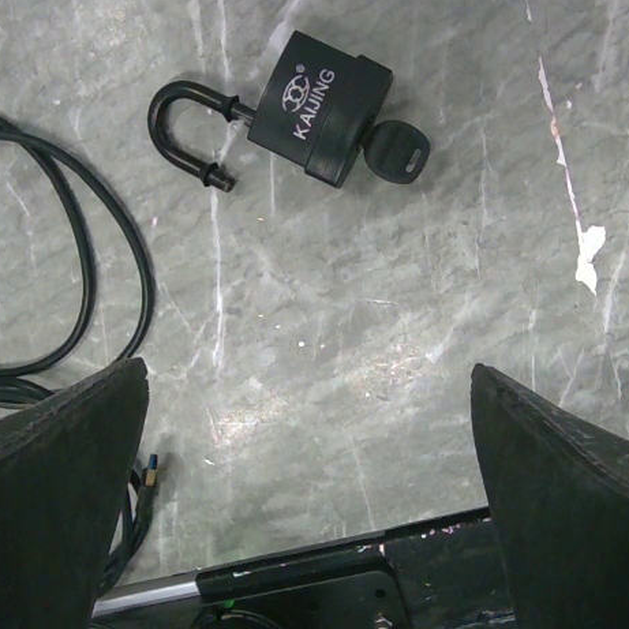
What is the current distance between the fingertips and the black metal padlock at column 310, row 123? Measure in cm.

14.8 cm.

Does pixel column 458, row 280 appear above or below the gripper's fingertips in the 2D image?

Above.

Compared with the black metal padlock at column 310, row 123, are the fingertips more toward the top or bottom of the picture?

Bottom.

